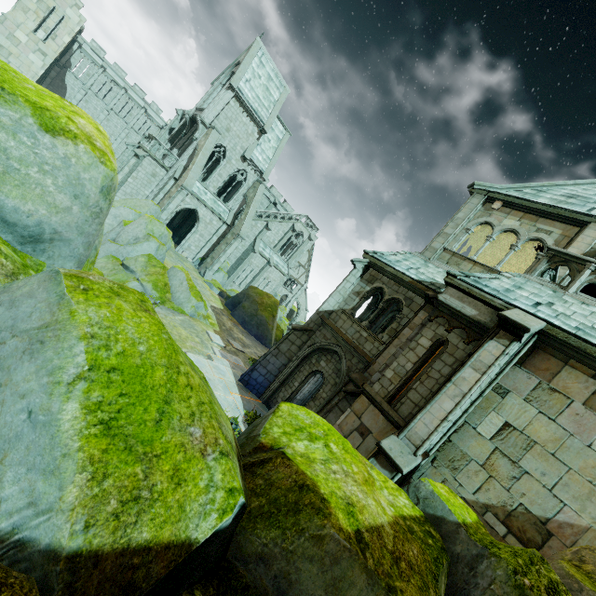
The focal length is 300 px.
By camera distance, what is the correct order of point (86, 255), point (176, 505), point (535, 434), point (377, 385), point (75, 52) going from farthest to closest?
point (75, 52)
point (377, 385)
point (535, 434)
point (86, 255)
point (176, 505)

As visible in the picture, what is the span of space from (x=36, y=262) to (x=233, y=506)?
4002 millimetres

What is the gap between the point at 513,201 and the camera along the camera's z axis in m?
12.5

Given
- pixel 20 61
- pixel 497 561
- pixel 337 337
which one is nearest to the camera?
pixel 497 561

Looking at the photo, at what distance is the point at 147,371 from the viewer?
1982 mm

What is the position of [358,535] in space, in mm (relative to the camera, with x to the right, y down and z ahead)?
(491, 1943, 2434)

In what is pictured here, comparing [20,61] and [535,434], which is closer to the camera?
[535,434]

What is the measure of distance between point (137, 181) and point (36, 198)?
28559mm

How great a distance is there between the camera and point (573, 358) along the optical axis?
22.3ft

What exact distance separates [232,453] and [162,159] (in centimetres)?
3767

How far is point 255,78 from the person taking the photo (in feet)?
95.2

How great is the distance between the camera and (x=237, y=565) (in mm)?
2109

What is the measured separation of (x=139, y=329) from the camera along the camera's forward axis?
2.13 metres

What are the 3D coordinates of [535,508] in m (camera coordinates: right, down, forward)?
(4.89, 4.35, 6.15)

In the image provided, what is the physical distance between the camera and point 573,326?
7.02m

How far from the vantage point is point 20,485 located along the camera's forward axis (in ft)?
4.44

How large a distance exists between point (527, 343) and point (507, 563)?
5520 millimetres

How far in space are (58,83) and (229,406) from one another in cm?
6192

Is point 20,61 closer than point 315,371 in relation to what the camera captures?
No

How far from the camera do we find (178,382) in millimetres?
2162

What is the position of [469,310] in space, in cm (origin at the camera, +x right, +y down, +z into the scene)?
(483, 35, 838)

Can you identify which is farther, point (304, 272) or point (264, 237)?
point (304, 272)

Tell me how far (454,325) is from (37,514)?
30.3 ft
